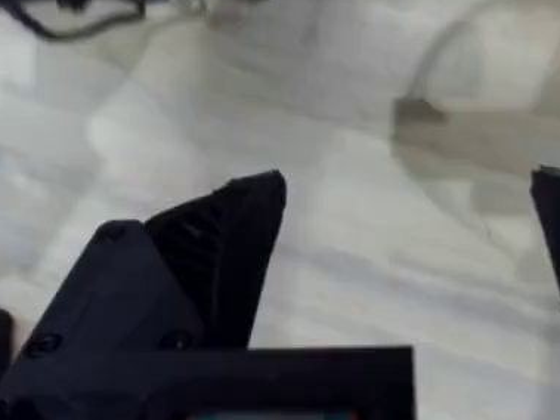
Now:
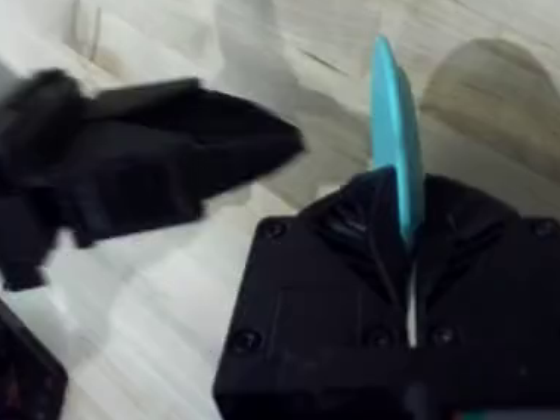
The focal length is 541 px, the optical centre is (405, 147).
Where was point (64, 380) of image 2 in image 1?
[9, 323]
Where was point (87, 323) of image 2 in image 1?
[25, 248]
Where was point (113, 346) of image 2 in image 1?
[64, 259]
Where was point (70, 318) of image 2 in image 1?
[0, 253]
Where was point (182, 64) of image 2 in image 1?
out of view
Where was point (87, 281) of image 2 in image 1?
[16, 204]
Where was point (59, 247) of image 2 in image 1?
out of view
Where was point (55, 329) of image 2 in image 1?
out of view
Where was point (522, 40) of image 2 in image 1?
out of view
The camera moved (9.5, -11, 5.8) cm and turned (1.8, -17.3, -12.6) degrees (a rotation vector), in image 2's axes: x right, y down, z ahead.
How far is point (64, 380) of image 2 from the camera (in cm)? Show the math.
In image 1: (9, 323)
Lens distortion: small
With the camera's turn undone = (9, 323) rotated by (-1.8, 17.3, 12.6) degrees = (192, 252)
Disparity in x = 192 - 64 = 128 px
Pixels from centre = 192 - 405 = -213 px
Depth = (focal length × move right - pixels from centre × move ahead) / disparity = (541 × 9.5 - (-213) × 5.8) / 128 = (5139.5 - (-1235.4)) / 128 = 6374.9 / 128 = 49.8 cm
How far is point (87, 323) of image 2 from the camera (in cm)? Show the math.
In image 1: (25, 248)
Lens distortion: small
With the camera's turn undone = (25, 248) rotated by (-1.8, 17.3, 12.6) degrees = (218, 193)
Disparity in x = 218 - 87 = 131 px
Pixels from centre = 218 - 405 = -187 px
Depth = (focal length × move right - pixels from centre × move ahead) / disparity = (541 × 9.5 - (-187) × 5.8) / 131 = (5139.5 - (-1084.6)) / 131 = 6224.1 / 131 = 47.5 cm
